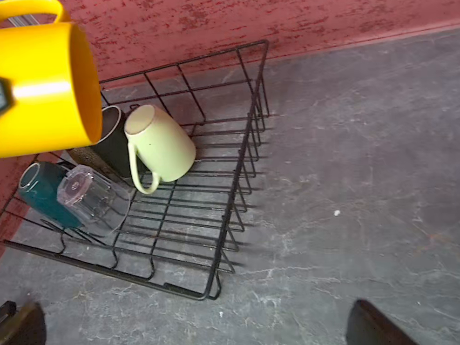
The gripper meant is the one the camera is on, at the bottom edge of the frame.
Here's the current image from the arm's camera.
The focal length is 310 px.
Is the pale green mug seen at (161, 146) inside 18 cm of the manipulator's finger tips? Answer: No
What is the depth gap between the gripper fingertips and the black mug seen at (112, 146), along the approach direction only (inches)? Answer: 15.5 in.
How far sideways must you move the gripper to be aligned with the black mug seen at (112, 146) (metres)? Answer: Best guess: 0.134 m left.
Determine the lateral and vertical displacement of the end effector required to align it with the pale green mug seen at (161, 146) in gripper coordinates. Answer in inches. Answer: You'd move 1.9 in left and 4.9 in down.
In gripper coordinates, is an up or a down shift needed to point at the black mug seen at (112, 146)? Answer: It's down in the gripper's frame.
